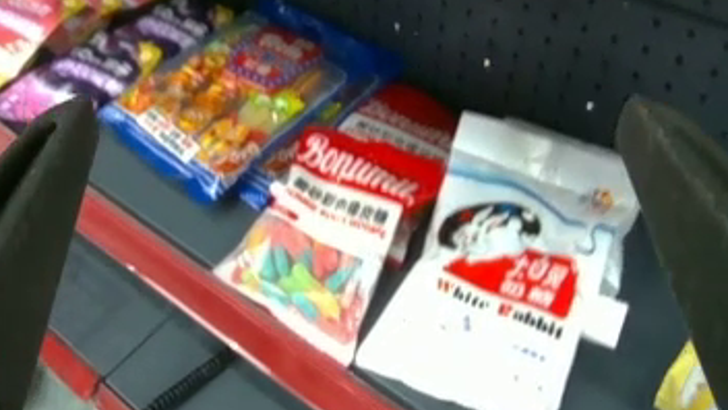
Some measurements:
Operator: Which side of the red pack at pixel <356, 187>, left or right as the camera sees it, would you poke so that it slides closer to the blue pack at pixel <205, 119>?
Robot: right
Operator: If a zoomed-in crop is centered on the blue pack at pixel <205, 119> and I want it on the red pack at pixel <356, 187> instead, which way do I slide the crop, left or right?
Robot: right
